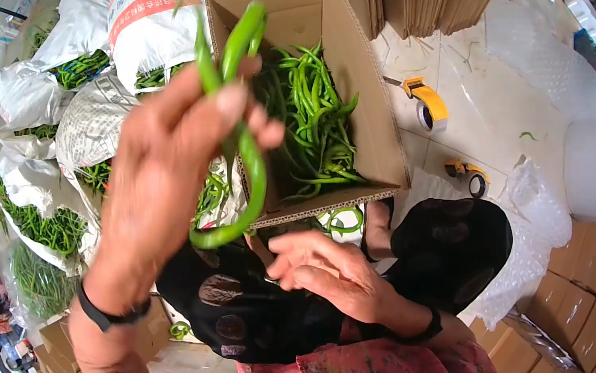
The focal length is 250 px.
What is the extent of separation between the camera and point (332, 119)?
446 mm

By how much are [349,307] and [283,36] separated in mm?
497

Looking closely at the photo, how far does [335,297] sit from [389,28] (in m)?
0.798

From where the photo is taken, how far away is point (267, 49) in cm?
51.2

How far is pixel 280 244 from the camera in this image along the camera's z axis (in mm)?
236

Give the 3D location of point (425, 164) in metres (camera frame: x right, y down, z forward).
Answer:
(0.372, -0.064, 0.642)

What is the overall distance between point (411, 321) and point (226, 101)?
27.4 cm

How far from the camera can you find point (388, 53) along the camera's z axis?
64.5 centimetres

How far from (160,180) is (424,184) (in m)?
0.658

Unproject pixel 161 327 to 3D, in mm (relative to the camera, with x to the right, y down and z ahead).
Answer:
(-507, 530, 706)

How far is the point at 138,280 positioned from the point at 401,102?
2.437 feet

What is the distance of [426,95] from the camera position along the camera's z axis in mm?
571

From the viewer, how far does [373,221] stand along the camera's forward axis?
60.7 cm

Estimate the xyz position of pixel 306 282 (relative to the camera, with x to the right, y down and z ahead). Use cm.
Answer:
(0.8, 8.1, 19.8)

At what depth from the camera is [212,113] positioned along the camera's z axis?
0.119m

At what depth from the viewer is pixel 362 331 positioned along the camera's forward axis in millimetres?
315

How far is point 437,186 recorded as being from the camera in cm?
60.3
